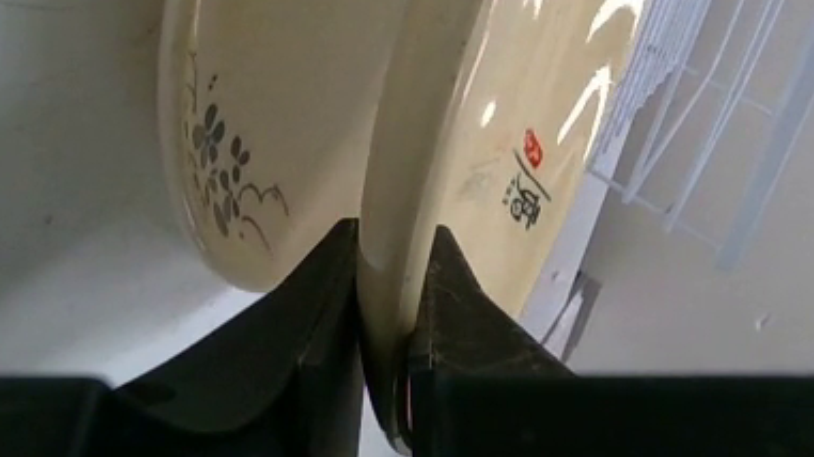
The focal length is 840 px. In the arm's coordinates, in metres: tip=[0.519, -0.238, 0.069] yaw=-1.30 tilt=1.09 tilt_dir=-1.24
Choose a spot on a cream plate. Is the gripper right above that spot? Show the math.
Cream plate: pixel (545, 35)
Where the gripper would land: (215, 163)
Error right in the image ~ 0.075 m
Error up in the image ~ -0.008 m, ignoring height (the point only appears above the landing spot because of the viewpoint)
Image right, in the arm's axes = (cos(yaw), sin(yaw)) = (cos(-1.30), sin(-1.30)) = (0.267, -0.964)
Image up, in the arm's axes = (-sin(yaw), cos(yaw)) = (0.964, 0.267)
Move = error right * image right + error up * image up = 0.075 * (0.267, -0.964) + (-0.008) * (0.964, 0.267) = (0.012, -0.074) m
New position = tip + move = (0.519, -0.238) + (0.012, -0.074) = (0.531, -0.312) m
Length of the move = sqrt(0.012**2 + (-0.074)**2) = 0.075 m
Lined up (within 0.02 m)? 0.075 >= 0.02, so no
